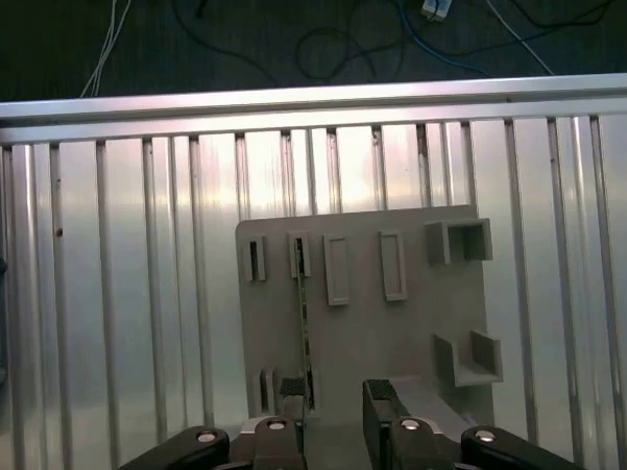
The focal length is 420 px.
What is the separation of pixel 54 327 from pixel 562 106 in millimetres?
482

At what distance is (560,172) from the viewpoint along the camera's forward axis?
1.211 ft

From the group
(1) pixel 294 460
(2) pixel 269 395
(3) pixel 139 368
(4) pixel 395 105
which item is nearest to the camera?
(1) pixel 294 460

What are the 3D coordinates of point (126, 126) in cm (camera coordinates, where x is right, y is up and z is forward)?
(-16.0, 9.3, 35.0)

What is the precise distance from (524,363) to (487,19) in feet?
3.93

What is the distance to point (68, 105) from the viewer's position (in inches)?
13.62

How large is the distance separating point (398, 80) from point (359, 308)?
1.01 m

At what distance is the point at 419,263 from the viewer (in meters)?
0.35

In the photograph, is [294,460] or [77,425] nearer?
[294,460]

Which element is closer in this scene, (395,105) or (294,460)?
(294,460)

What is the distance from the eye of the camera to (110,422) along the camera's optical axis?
0.34 meters

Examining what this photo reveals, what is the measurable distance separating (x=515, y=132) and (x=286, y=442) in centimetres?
35.4

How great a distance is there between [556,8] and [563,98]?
115.5cm

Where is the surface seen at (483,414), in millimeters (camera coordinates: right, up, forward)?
(144, -152, 349)

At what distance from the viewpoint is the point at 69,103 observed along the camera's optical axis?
0.35m

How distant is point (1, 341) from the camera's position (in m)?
0.34

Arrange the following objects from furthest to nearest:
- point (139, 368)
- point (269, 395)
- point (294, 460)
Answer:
point (139, 368) > point (269, 395) > point (294, 460)

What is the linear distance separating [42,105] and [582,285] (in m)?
0.49

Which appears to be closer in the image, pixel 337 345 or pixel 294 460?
pixel 294 460

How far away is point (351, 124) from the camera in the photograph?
1.186 ft

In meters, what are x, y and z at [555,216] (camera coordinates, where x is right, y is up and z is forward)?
(0.215, 0.017, 0.367)

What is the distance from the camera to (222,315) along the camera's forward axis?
348 millimetres

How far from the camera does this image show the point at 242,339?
1.140ft
